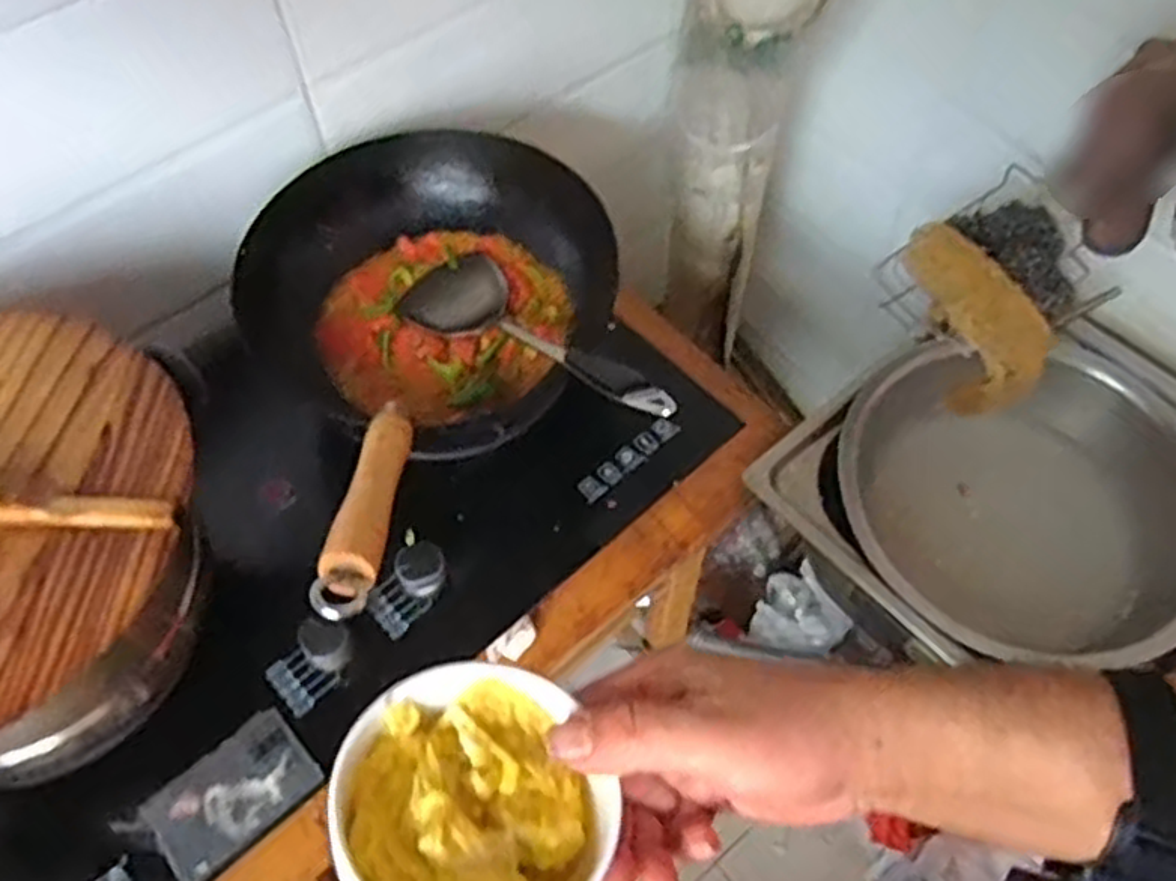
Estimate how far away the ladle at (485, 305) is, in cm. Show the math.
Edge pixels: (400, 300), (678, 409)
Actual size ~ 24.0 cm
Apparent size = sqrt((678 - 400)**2 + (409 - 300)**2) = 299 px
Focal length ~ 940 px
Depth = focal length * actual size / apparent size = 940 * 24.0 / 299 = 75.5 cm
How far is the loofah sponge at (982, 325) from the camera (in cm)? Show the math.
Edge pixels: (942, 222), (999, 408)
Actual size ~ 17.7 cm
Apparent size = sqrt((999 - 942)**2 + (408 - 222)**2) = 195 px
Depth = focal length * actual size / apparent size = 940 * 17.7 / 195 = 85.3 cm
